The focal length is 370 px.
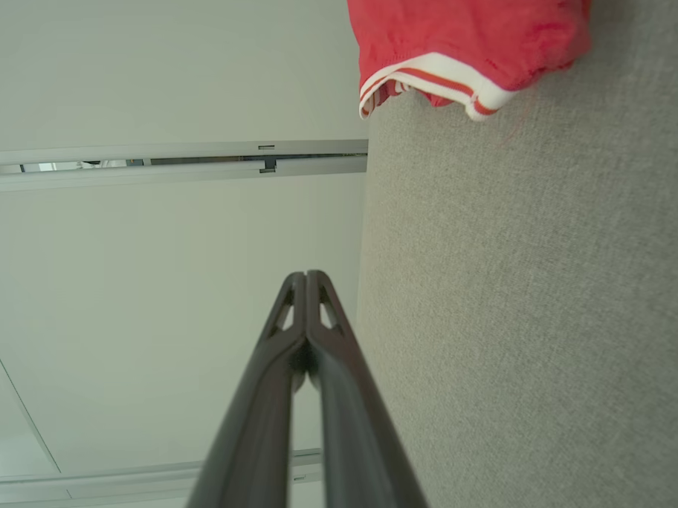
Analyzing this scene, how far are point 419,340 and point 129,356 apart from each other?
95.4 cm

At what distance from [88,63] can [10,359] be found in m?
0.843

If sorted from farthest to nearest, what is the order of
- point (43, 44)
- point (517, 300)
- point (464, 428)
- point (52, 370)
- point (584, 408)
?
1. point (52, 370)
2. point (43, 44)
3. point (464, 428)
4. point (517, 300)
5. point (584, 408)

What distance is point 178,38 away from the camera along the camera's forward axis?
669 millimetres

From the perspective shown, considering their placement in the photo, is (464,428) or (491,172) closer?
(491,172)

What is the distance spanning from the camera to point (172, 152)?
762 millimetres

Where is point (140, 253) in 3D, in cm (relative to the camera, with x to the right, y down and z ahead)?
(-49.0, -0.1, 84.8)

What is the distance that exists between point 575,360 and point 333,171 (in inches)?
28.44

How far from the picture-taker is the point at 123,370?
3.236ft

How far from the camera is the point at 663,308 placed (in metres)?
0.136

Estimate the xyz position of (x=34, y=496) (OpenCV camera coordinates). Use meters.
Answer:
(-1.038, 0.838, 1.094)

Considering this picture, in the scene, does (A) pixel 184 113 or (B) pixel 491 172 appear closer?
(B) pixel 491 172

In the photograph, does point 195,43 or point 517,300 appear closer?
point 517,300

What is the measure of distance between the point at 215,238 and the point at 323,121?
0.375 m

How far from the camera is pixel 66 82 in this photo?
2.169ft

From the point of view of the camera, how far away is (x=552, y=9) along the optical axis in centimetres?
13.0

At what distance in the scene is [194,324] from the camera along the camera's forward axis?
96.1 cm

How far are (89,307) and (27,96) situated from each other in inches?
20.48

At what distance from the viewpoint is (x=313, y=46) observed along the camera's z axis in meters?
0.720

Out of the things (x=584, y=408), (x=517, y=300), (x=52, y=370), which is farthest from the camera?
(x=52, y=370)

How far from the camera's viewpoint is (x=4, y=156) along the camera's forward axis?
0.691m

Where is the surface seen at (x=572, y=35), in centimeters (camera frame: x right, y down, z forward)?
(7.9, -7.4, 13.0)

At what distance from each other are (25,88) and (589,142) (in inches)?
36.66
